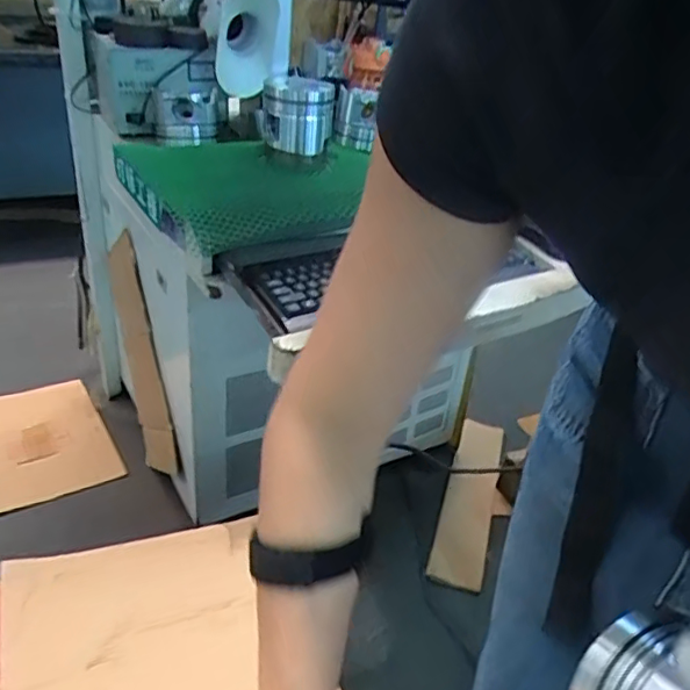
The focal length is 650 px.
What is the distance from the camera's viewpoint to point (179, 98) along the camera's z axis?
1190 mm

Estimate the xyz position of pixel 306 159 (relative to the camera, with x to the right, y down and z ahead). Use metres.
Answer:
(-0.064, -0.303, 1.060)

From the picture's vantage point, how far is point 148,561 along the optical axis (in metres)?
0.758

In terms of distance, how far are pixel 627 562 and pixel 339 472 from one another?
0.310 metres

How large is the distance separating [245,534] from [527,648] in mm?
361

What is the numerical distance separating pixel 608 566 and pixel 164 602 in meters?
0.462

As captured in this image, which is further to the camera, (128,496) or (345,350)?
(128,496)

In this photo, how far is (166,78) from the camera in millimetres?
1215

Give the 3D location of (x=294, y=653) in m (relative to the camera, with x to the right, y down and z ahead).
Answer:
(-0.027, 0.167, 0.352)

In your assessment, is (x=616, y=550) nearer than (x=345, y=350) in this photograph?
No

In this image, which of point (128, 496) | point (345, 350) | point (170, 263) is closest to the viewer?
point (345, 350)

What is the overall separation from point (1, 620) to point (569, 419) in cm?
59.7

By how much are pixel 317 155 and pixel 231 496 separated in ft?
2.328

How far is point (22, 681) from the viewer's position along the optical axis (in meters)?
0.617

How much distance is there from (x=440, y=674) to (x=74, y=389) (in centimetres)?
118.9

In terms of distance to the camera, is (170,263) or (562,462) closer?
(562,462)

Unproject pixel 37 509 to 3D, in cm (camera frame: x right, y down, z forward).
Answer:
(-68.1, 36.4, 143.8)

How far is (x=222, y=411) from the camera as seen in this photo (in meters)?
1.228

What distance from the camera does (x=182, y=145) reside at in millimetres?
1158

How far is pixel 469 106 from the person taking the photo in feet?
0.776

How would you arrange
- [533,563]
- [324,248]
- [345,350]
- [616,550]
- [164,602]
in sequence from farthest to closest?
[324,248] → [164,602] → [533,563] → [616,550] → [345,350]

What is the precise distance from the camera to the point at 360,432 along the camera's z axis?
373 millimetres

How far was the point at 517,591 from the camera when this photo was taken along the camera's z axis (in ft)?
2.095
